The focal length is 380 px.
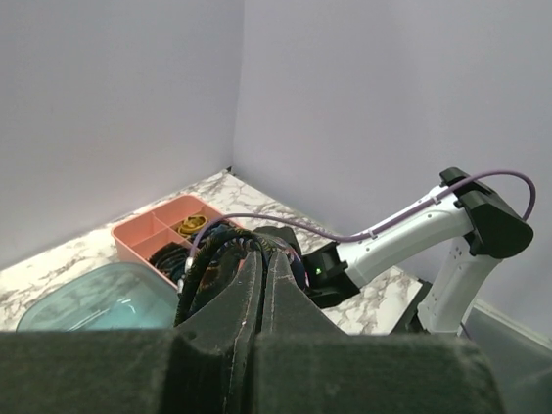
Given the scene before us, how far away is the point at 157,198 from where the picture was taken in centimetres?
110.3

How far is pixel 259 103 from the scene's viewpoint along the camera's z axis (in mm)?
1139

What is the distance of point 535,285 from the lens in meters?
0.860

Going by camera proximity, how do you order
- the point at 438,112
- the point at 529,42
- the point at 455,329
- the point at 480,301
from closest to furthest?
the point at 455,329 < the point at 529,42 < the point at 438,112 < the point at 480,301

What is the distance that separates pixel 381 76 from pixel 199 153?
0.563 metres

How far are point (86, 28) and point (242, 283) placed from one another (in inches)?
31.91

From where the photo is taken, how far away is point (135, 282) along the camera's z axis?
0.844 metres

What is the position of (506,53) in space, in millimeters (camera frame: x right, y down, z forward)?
(451, -301, 735)

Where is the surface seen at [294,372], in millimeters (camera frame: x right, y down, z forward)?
(1, 13, 31)

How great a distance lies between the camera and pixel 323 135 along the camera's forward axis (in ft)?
3.442

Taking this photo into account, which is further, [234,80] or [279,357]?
[234,80]

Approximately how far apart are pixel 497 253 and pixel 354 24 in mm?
626

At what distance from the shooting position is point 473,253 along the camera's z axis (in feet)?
1.709

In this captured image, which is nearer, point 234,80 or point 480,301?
point 480,301

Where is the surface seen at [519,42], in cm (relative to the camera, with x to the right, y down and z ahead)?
(46.5, -31.4, 71.7)

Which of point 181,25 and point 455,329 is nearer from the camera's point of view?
point 455,329

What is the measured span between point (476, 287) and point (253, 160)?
2.702 ft

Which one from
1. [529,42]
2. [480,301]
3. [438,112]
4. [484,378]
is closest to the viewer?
[484,378]

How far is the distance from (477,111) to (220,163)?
76.8cm

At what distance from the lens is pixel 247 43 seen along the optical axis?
3.540 feet

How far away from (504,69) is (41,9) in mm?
865

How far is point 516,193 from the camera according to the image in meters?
0.819

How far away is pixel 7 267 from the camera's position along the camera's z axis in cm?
83.3
